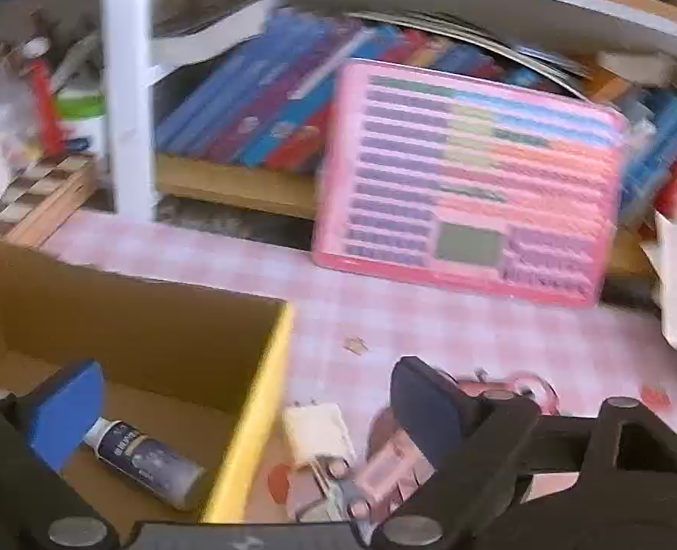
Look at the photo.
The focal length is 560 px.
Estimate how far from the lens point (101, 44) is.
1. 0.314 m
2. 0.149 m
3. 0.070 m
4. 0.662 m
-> 4
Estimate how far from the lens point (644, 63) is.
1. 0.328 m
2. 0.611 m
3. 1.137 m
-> 2
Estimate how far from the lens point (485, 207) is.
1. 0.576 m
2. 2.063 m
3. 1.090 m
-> 1
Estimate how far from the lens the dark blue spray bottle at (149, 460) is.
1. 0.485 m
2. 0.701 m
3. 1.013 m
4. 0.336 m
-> 4
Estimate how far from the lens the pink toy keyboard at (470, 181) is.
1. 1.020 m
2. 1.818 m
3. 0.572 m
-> 3
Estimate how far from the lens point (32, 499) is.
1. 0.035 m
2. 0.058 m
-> 2
